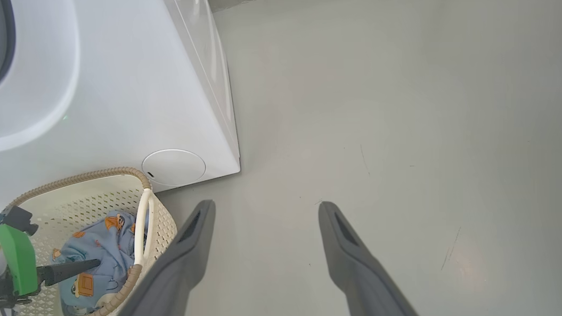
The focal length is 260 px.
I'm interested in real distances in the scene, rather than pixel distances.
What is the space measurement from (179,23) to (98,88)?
0.126m

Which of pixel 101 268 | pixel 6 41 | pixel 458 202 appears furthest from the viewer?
pixel 458 202

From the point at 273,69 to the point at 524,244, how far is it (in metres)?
0.583

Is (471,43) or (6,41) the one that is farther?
(471,43)

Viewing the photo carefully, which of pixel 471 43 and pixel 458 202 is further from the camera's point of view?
pixel 471 43

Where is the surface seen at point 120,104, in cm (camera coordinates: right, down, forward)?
(-20.4, -6.8, 32.1)

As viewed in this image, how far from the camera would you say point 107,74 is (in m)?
0.285

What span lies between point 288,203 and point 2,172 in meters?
0.460

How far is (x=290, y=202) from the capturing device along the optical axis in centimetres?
46.7

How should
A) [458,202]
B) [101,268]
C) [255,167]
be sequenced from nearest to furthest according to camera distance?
1. [101,268]
2. [458,202]
3. [255,167]

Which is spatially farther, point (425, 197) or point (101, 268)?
point (425, 197)

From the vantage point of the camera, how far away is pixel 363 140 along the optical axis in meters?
0.521

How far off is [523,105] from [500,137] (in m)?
0.095

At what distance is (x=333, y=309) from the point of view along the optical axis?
0.368 metres

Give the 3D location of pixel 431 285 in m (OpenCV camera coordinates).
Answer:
(0.204, 0.174, 0.373)

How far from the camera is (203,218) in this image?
0.286 feet

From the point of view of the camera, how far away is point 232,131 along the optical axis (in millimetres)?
487

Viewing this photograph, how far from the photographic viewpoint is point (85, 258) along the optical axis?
1.228 feet

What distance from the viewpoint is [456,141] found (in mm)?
493

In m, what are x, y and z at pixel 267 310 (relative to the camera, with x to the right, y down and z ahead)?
(-0.021, 0.220, 0.375)

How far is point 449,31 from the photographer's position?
26.07 inches

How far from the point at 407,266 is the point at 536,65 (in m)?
0.513

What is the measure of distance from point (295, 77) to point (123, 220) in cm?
48.2
